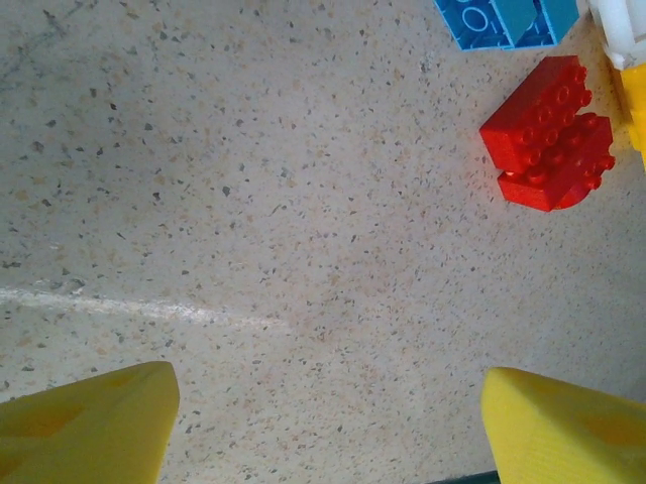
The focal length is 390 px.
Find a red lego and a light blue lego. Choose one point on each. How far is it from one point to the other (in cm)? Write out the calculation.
Red lego: at (568, 170), depth ≈ 22.6 cm
Light blue lego: at (480, 24), depth ≈ 18.0 cm
Difference in the image plane ≈ 9.1 cm
Depth difference = 22.6 - 18.0 = 4.6 cm
Total distance = sqrt(difference in the image plane^2 + depth difference^2) = sqrt(9.1^2 + 4.6^2) = 10.2 cm
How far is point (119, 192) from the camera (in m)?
0.148
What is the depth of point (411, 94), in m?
0.196
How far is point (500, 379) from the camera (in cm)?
8.4
